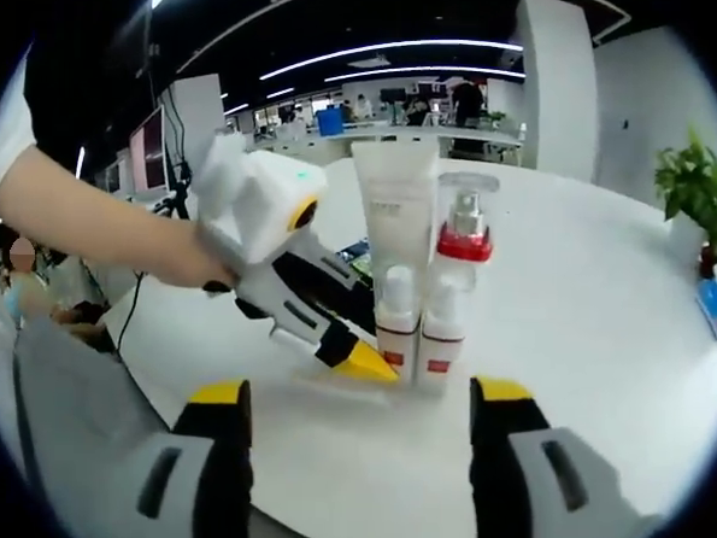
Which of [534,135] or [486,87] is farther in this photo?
[486,87]

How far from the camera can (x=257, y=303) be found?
0.491 feet

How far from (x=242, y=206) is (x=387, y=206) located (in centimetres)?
9.5

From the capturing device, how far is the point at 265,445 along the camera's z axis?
165mm

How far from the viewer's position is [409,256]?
183mm

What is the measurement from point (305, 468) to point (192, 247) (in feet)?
0.608

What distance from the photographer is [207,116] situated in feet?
10.360

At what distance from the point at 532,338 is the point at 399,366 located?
161 mm

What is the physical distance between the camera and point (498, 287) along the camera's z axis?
0.292m

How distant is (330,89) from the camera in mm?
4547

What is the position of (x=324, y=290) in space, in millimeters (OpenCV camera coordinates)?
(-27, 17, 203)

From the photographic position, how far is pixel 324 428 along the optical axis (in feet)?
0.586

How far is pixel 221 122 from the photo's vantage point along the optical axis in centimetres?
337.1

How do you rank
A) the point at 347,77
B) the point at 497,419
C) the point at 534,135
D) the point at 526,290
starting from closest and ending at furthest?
1. the point at 497,419
2. the point at 526,290
3. the point at 534,135
4. the point at 347,77

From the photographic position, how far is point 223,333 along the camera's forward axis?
0.282 meters

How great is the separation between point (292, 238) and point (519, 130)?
13.980 feet

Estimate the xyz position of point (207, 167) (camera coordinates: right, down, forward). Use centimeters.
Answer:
(-7.6, -5.2, 10.4)

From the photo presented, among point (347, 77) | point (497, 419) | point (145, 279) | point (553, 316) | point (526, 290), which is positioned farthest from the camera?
point (347, 77)

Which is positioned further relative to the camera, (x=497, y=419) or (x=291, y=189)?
(x=291, y=189)

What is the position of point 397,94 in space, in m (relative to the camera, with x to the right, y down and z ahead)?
(0.721, -3.296, 3.932)

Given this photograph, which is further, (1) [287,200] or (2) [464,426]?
(2) [464,426]

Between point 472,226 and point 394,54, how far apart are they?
17.665 feet

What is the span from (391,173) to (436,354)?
0.402 ft
